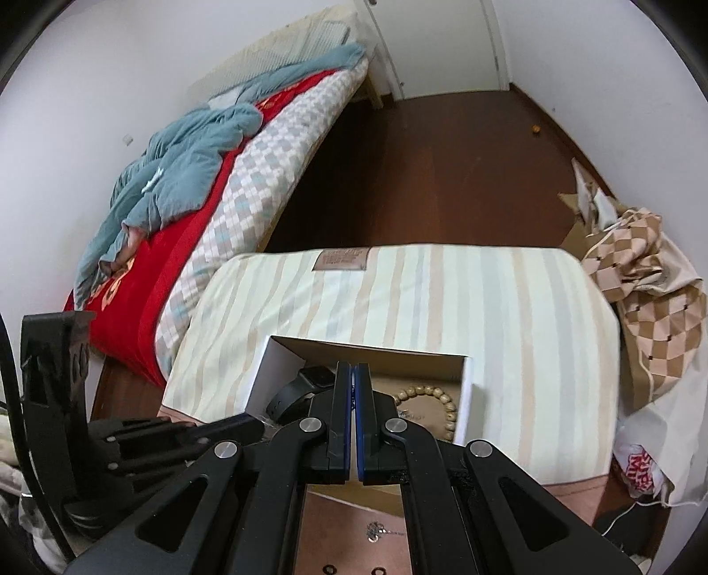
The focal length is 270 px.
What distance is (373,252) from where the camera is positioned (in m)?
0.350

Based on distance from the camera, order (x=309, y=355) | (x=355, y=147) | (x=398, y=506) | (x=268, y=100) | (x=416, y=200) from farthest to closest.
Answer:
(x=355, y=147) > (x=268, y=100) > (x=416, y=200) > (x=309, y=355) > (x=398, y=506)

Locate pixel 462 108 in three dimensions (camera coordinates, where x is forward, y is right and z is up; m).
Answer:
(1.369, 0.729, 1.270)

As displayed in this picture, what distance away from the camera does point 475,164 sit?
104.2cm

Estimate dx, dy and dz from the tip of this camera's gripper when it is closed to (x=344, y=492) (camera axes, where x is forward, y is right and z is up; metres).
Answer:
(0.048, -0.008, -0.116)

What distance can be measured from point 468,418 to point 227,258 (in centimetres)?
48.9

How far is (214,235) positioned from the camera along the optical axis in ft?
1.664

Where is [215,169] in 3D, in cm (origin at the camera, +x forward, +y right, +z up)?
(60.0, -36.4, 34.9)

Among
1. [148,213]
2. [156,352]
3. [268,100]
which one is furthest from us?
[268,100]

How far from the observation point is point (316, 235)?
1.130 m

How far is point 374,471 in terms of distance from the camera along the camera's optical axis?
2.54 inches

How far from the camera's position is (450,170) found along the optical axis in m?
1.075

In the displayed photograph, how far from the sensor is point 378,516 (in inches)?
7.55

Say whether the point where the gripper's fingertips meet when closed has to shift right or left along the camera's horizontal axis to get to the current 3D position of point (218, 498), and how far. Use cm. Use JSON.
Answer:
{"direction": "left", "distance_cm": 3.3}

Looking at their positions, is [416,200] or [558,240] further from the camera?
[416,200]

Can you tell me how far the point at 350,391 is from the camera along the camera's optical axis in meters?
0.105

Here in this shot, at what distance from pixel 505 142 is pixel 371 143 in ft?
2.529

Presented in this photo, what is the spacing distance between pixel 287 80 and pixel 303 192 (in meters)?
0.792

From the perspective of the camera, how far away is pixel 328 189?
50.66 inches

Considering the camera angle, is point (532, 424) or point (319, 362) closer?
point (532, 424)

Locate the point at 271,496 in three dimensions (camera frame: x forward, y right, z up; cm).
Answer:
(4.9, -1.9, -4.5)

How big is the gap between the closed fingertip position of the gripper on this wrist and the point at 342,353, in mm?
108

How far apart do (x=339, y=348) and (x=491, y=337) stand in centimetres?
15.0

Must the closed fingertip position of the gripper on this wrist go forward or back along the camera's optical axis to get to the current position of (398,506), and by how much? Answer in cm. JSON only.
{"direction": "forward", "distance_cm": 3.2}

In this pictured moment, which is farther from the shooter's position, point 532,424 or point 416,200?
point 416,200

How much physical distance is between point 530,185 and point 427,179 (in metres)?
0.460

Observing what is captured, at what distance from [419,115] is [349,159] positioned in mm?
640
